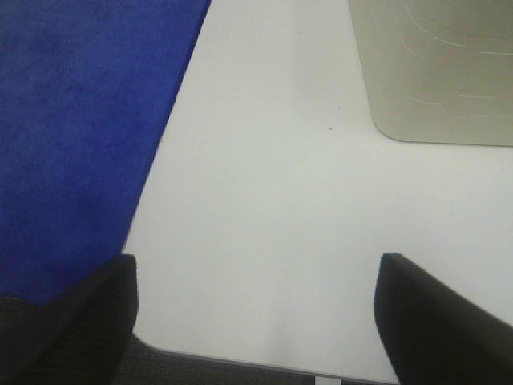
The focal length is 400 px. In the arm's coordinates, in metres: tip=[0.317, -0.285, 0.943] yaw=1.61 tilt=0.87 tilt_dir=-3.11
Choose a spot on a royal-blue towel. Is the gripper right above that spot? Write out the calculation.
Royal-blue towel: at (93, 68)
Spot straight below the gripper: (248, 353)
Offset right in the image ≈ -0.171 m
Offset up in the image ≈ 0.293 m
Image right, in the arm's axes = (cos(yaw), sin(yaw)) = (cos(1.61), sin(1.61)) = (-0.039, 0.999)
Image up, in the arm's axes = (-sin(yaw), cos(yaw)) = (-0.999, -0.039)
Move = offset right · image right + offset up · image up = -0.171 · (-0.039, 0.999) + 0.293 · (-0.999, -0.039) = (-0.286, -0.182) m
Target = tip + move = (0.317, -0.285) + (-0.286, -0.182) = (0.031, -0.467) m
Distance to move = √((-0.286)² + (-0.182)²) = 0.339 m
Lined up (within 0.02 m)? 0.339 ≥ 0.02, so no
